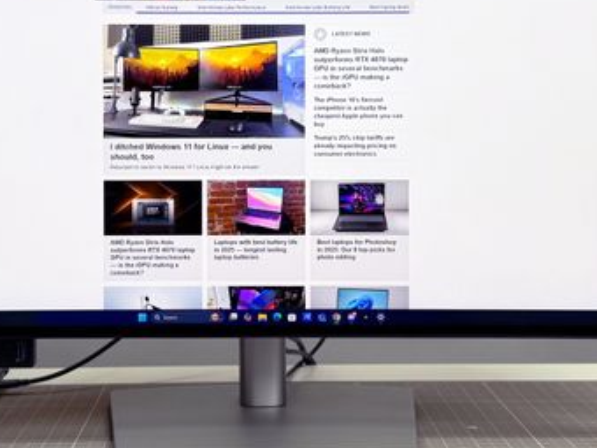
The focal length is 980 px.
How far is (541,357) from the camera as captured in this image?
1600 millimetres

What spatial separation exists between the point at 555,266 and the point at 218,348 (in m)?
0.78

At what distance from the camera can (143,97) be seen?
0.85 m

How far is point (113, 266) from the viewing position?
86 centimetres

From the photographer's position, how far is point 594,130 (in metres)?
0.87

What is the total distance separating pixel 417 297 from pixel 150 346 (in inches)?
31.6

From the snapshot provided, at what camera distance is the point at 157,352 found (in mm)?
1580

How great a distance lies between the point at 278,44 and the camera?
852 mm

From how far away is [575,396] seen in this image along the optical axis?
103cm

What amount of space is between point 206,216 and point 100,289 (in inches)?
4.4

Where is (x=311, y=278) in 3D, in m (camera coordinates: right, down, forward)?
(0.01, 0.05, 0.87)

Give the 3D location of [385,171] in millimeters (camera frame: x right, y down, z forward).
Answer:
(76, -46, 864)

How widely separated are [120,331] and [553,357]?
3.11ft

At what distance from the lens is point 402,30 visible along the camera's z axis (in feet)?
2.82

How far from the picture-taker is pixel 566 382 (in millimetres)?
1090

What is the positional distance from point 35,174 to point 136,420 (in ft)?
0.79

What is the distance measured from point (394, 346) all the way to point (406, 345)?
0.07 ft

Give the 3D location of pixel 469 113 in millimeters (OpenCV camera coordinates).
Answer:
(150, -97, 865)
